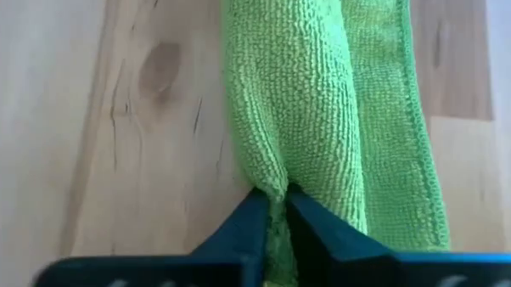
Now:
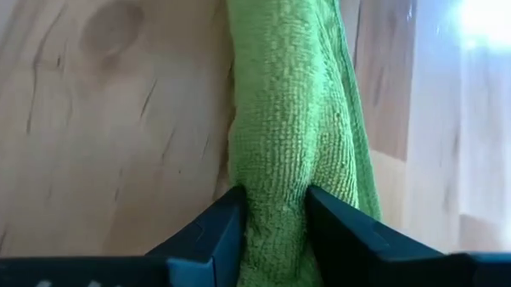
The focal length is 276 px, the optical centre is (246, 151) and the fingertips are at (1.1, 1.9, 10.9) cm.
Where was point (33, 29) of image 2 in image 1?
[107, 86]
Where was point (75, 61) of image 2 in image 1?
[138, 104]
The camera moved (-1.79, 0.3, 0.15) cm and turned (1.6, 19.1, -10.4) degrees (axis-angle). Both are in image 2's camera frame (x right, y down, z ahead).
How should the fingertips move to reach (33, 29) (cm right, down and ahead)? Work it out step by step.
Same point in image 1: (107, 86)
Lens distortion: small
Corrected for the turn = (107, 86) rotated by (-1.6, -19.1, 10.4) degrees = (-16, 38)
Disparity in x = -16 - 33 = -49 px
Pixels from centre = -16 - 246 = -262 px
Depth = (focal length * move right - pixels from centre * move ahead) / disparity = (276 * (-1.79) - (-262) * 0.15) / (-49) = (-494.04 - (-39.3)) / (-49) = -454.74 / (-49) = 9.3 cm
Right of the camera ≈ -7.3 cm
Down from the camera ≈ -4.2 cm
From the fingertips = (right, down, depth) - fingertips = (-7.3, -4.2, 9.3) - (1.1, 1.9, 10.9) = (-8.4, -6.1, -1.6) cm
Is that point where the fingertips would close? no
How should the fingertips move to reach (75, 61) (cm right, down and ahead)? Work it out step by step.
Same point in image 1: (138, 104)
Lens distortion: small
Corrected for the turn = (138, 104) rotated by (-1.6, -19.1, 10.4) degrees = (25, 71)
Disparity in x = 25 - 75 = -50 px
Pixels from centre = 25 - 246 = -221 px
Depth = (focal length * move right - pixels from centre * move ahead) / disparity = (276 * (-1.79) - (-221) * 0.15) / (-50) = (-494.04 - (-33.15)) / (-50) = -460.89 / (-50) = 9.2 cm
Right of the camera = (x - centre x) * depth / focal length = (75 - 246) * 9.2 / 276 = -5.7 cm
Down from the camera = (y - centre y) * depth / focal length = (61 - 151) * 9.2 / 276 = -3.0 cm
From the fingertips = (right, down, depth) - fingertips = (-5.7, -3.0, 9.2) - (1.1, 1.9, 10.9) = (-6.8, -4.9, -1.7) cm
Is that point where the fingertips would close? no
